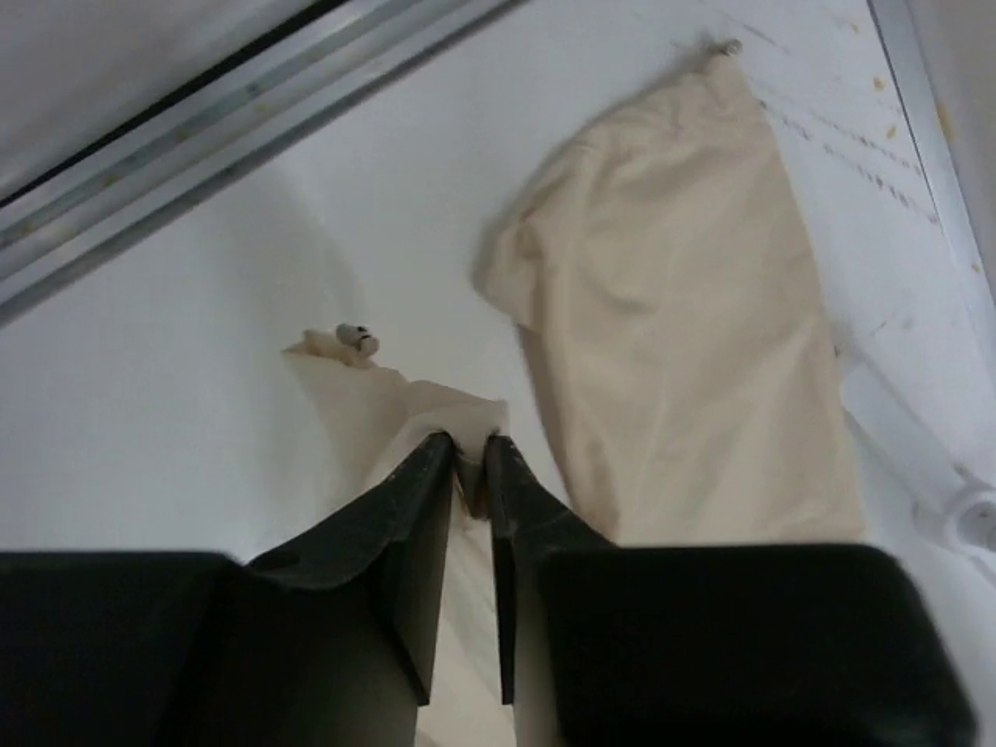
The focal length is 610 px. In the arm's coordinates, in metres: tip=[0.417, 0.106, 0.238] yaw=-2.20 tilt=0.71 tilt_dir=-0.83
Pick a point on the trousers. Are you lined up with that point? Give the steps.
Trousers: pixel (685, 310)
Spot straight below the gripper: (478, 448)
Error right in the picture ≈ 0.164 m
Error up in the picture ≈ 0.014 m
Picture right, in the arm's axes = (cos(yaw), sin(yaw)) = (cos(-2.20), sin(-2.20)) = (-0.589, -0.808)
Picture up, in the arm's axes = (-sin(yaw), cos(yaw)) = (0.808, -0.589)
Move = error right · picture right + error up · picture up = 0.164 · (-0.589, -0.808) + 0.014 · (0.808, -0.589) = (-0.085, -0.141) m
Goal = tip + move = (0.417, 0.106) + (-0.085, -0.141) = (0.332, -0.035) m
Length of the move = √((-0.085)² + (-0.141)²) = 0.165 m
Lined up (within 0.02 m)? 0.165 ≥ 0.02, so no
